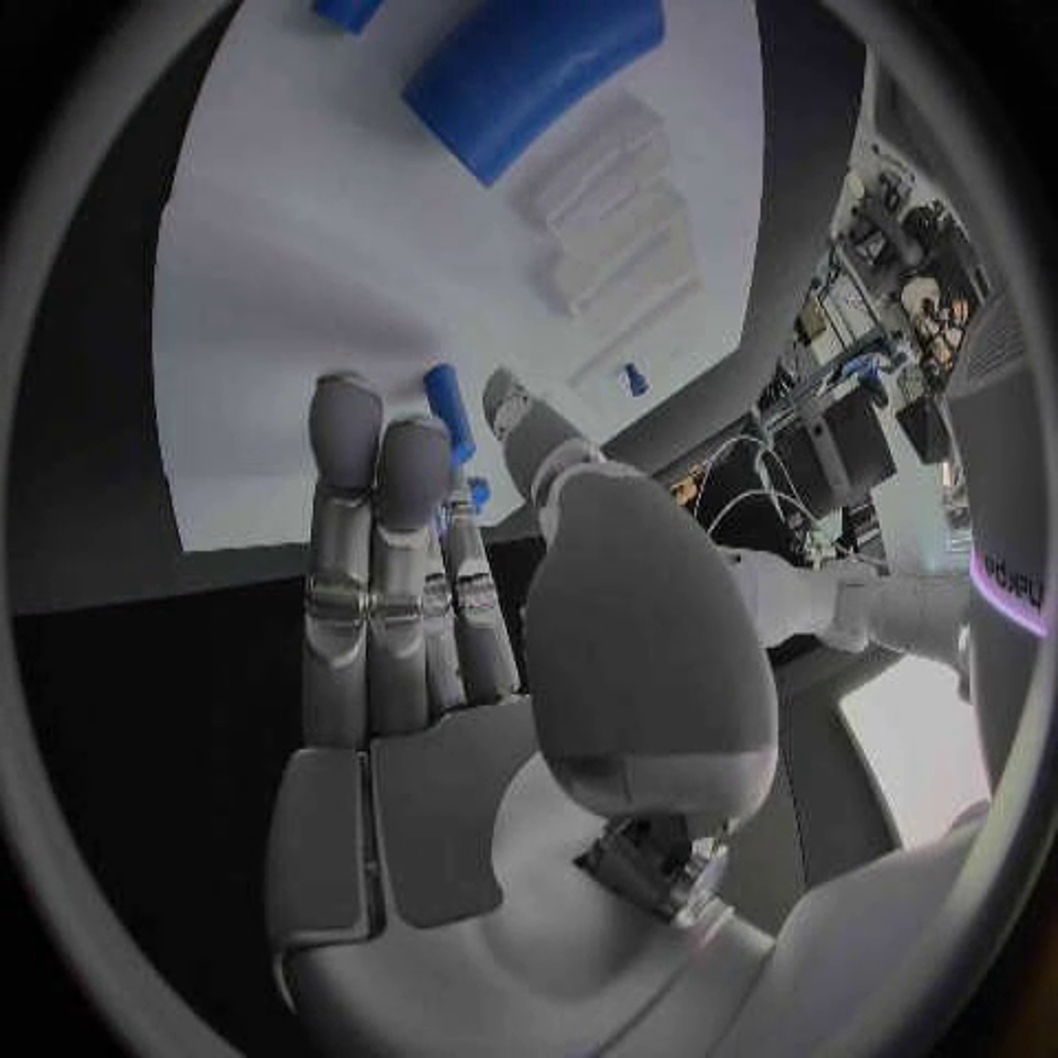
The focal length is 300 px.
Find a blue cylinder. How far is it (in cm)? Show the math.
Position in the image: (441, 384)
Opposite edges: (436, 366), (463, 464)
Size in pixels = sqrt((463 - 436)**2 + (464 - 366)**2) = 102 px
Actual size ~ 4.3 cm
Distance from the camera = focal length * actual size / size in pixels = 300 * 4.3 / 102 = 12.6 cm
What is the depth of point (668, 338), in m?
0.20
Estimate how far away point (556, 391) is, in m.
0.21
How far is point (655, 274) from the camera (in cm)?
13.3
